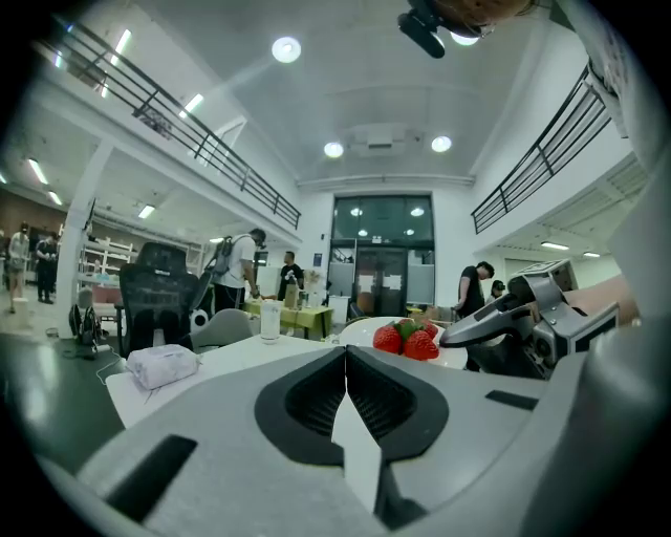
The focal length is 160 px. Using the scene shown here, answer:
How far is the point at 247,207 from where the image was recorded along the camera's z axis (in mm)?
3332

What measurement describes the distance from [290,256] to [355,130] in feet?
13.025

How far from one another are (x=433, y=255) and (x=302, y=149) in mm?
5620

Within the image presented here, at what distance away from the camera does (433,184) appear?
4909mm

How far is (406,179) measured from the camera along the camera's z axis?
5.013 m

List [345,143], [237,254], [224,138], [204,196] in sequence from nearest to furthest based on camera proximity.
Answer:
[237,254]
[204,196]
[224,138]
[345,143]

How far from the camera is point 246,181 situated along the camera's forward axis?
3.376m

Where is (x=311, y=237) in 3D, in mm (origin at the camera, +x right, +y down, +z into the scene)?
(-1051, -1139, 5689)

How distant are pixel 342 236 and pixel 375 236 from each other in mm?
1218

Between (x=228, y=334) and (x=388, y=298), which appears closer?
(x=228, y=334)

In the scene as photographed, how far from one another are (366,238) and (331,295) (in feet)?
7.661

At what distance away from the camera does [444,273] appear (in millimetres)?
4512

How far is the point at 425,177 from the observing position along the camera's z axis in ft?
15.471

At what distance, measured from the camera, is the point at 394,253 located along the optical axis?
5.279 meters

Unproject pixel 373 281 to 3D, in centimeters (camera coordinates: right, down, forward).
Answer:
(112.5, 44.3, 531.0)

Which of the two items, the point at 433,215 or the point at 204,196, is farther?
the point at 433,215

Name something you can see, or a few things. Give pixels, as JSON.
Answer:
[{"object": "strawberries", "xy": [411, 342]}, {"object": "plate", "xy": [363, 329]}]

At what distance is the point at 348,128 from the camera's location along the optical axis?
11.806 feet
